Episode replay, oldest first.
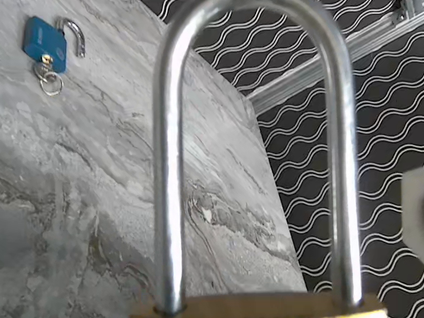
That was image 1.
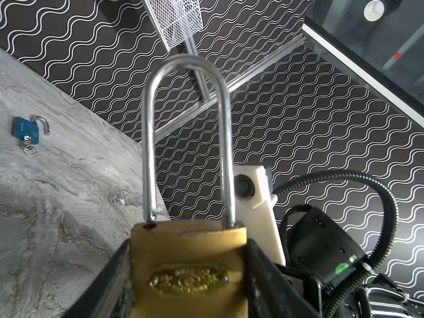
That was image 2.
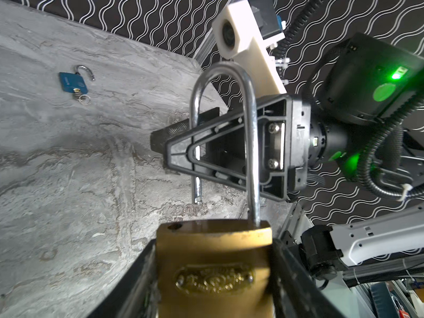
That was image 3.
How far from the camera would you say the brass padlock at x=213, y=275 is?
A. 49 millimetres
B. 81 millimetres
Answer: B.
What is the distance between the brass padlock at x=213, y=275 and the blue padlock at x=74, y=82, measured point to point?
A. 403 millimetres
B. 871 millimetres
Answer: A.
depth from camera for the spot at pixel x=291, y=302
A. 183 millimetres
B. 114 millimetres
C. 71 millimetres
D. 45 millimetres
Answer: C.
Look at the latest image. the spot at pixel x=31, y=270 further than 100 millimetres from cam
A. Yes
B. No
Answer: A.
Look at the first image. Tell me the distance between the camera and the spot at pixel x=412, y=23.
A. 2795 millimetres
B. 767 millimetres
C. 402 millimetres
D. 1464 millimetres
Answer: B.
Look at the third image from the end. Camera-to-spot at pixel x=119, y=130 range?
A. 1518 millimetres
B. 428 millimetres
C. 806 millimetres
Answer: B.
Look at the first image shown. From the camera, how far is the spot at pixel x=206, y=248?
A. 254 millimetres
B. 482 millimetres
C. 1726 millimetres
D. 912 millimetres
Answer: B.
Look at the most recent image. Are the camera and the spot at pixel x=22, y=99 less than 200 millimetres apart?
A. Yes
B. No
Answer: B.
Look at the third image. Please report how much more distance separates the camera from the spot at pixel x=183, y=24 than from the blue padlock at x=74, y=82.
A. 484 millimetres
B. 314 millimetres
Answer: B.
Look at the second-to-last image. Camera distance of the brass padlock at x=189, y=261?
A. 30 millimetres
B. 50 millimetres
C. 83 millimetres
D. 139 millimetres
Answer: C.
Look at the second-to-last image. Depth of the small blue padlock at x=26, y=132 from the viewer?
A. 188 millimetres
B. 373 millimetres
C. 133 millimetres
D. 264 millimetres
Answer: D.
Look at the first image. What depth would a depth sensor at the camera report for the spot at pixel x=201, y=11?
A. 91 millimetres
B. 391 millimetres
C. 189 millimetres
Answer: A.
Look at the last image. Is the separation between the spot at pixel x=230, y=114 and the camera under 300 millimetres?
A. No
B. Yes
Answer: B.
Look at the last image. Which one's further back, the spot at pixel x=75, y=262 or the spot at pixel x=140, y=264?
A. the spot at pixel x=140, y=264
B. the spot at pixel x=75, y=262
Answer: B.
